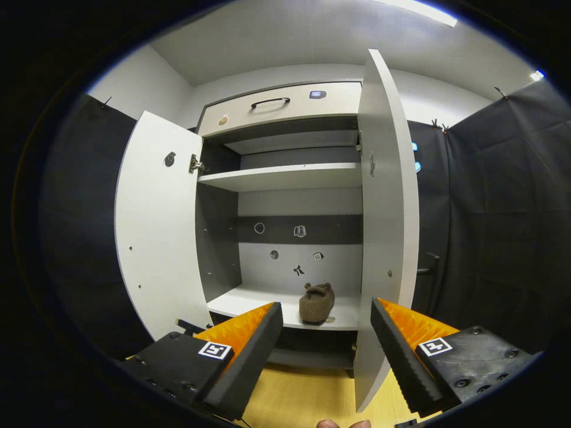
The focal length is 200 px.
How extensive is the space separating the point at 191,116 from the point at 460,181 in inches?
86.95

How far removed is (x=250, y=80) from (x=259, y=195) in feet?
4.715

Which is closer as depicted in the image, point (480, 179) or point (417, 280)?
point (480, 179)

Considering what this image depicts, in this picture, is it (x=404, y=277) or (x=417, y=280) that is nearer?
(x=404, y=277)

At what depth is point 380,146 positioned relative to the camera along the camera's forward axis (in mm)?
207

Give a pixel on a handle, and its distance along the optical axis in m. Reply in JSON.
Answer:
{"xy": [268, 102], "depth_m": 0.470}

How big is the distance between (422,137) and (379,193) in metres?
1.179

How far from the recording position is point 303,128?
0.509m

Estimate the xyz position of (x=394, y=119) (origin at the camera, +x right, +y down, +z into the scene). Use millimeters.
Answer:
(101, -108, 143)

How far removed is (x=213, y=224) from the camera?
624 millimetres

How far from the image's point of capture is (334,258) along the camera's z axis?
67.2 centimetres

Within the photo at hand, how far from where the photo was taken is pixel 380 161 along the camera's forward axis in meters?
0.217

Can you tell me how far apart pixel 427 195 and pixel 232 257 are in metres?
1.116

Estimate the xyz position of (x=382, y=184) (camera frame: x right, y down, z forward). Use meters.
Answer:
(0.121, -0.043, 0.214)

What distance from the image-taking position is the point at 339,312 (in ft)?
1.572

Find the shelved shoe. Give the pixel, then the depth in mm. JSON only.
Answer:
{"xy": [316, 302], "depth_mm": 427}

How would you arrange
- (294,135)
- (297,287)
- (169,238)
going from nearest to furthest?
(169,238) → (294,135) → (297,287)

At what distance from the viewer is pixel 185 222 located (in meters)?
0.489

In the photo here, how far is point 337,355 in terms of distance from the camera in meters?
0.442
